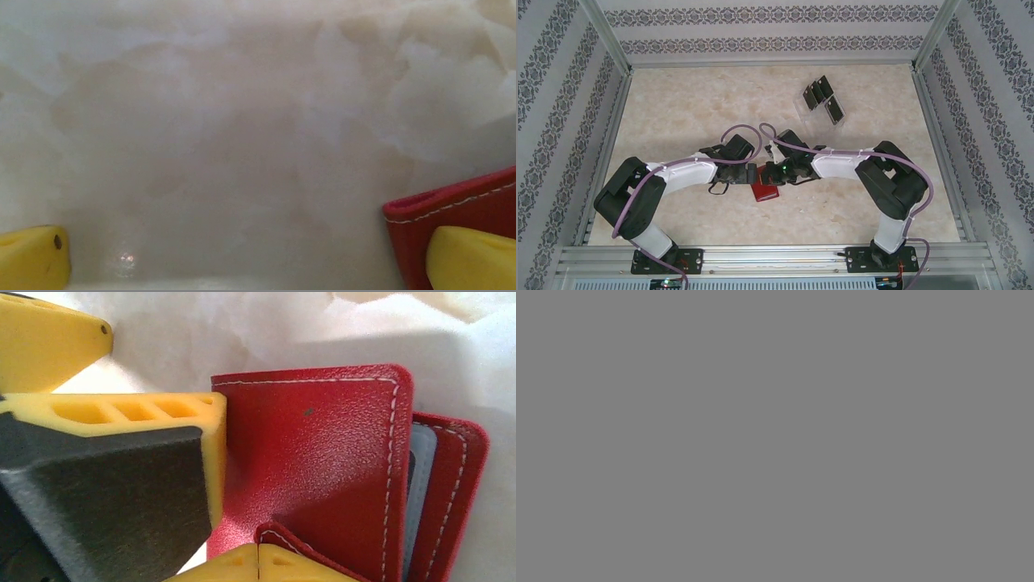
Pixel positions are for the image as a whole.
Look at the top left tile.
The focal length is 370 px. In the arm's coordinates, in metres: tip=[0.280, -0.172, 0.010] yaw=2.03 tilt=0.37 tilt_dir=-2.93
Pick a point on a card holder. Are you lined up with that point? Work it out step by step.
Card holder: pixel (485, 203)
Spot straight below the gripper: (249, 237)
Offset right in the picture ≈ 0.059 m
Offset up in the picture ≈ 0.011 m
Picture right, in the arm's axes = (cos(yaw), sin(yaw)) = (cos(2.03), sin(2.03)) = (-0.443, 0.896)
Picture up, in the arm's axes = (-sin(yaw), cos(yaw)) = (-0.896, -0.443)
Move = offset right × picture right + offset up × picture up = 0.059 × (-0.443, 0.896) + 0.011 × (-0.896, -0.443) = (-0.036, 0.048) m
New position = tip + move = (0.280, -0.172) + (-0.036, 0.048) = (0.244, -0.124) m
Length of the move = √((-0.036)² + 0.048²) = 0.060 m
Lined up (within 0.02 m)? 0.060 ≥ 0.02, so no
